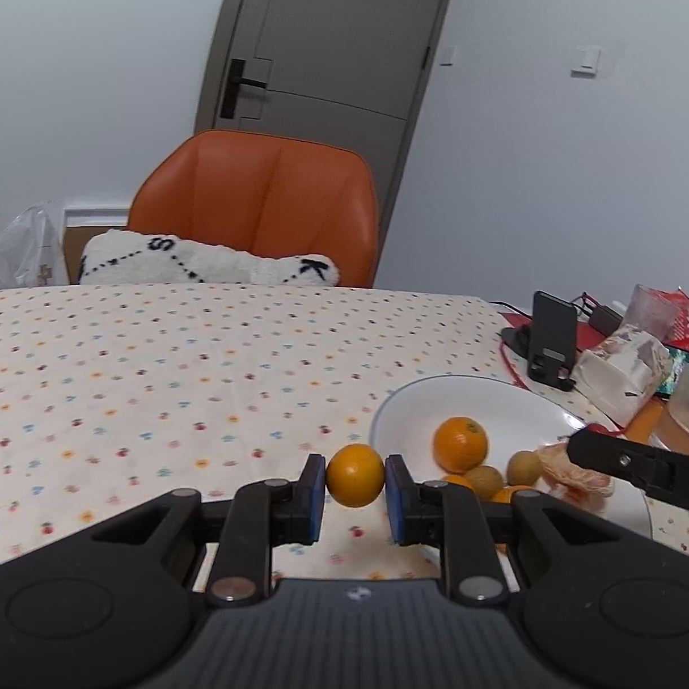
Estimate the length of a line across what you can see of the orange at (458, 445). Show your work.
True span ≈ 3.8 cm
Endpoints: (432, 445), (487, 445)
Span in the image = 487 - 432 = 55 px
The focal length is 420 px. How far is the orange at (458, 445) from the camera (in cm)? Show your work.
Distance = focal length · true span / span in the image = 420 · 3.8 / 55 = 29.0 cm
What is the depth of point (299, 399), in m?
0.32
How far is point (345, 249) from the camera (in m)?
0.71
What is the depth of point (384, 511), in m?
0.25
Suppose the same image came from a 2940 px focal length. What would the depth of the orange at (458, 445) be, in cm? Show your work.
Distance = focal length · true span / span in the image = 2940 · 3.8 / 55 = 203.1 cm
